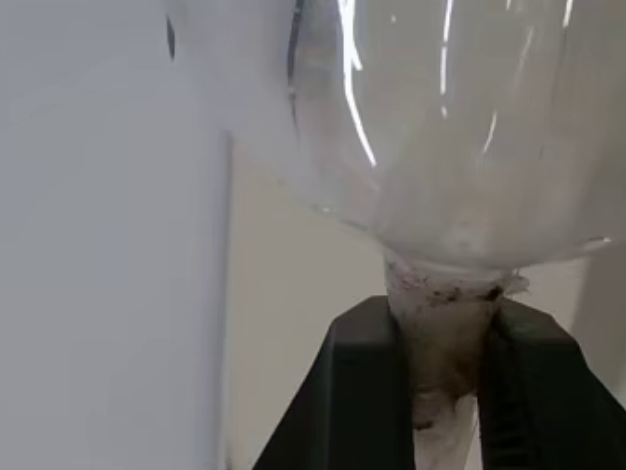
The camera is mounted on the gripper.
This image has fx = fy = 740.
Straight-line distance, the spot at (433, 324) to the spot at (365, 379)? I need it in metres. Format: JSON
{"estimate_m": 0.014}
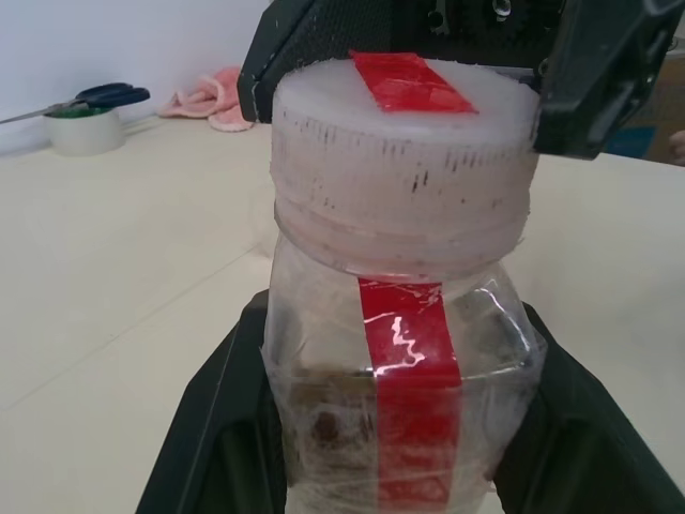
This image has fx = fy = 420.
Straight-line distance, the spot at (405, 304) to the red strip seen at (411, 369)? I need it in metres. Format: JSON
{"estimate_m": 0.009}
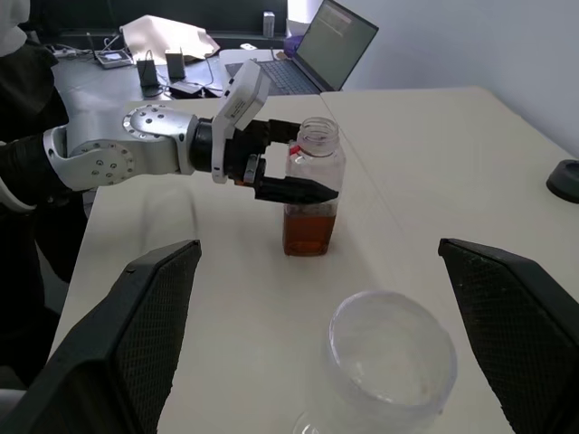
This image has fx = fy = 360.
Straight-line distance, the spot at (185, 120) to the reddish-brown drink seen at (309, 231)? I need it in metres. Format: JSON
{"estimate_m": 0.169}
